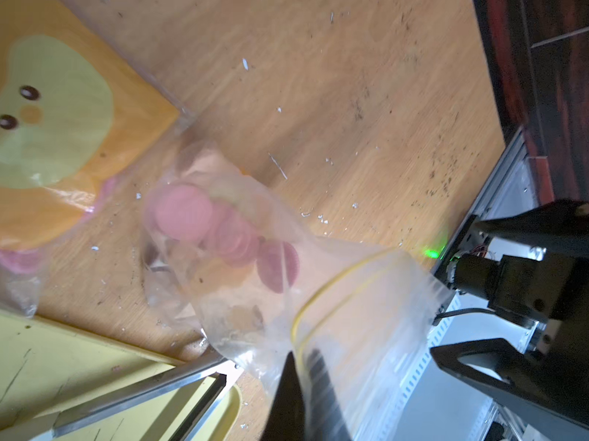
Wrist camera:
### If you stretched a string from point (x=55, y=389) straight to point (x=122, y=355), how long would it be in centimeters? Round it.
4

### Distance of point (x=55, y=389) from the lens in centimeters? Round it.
19

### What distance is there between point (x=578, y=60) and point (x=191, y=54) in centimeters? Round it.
58

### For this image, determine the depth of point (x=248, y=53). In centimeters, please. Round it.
22

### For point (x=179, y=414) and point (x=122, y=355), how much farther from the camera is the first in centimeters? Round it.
3

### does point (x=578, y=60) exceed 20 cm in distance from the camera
yes

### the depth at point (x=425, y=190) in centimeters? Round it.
38

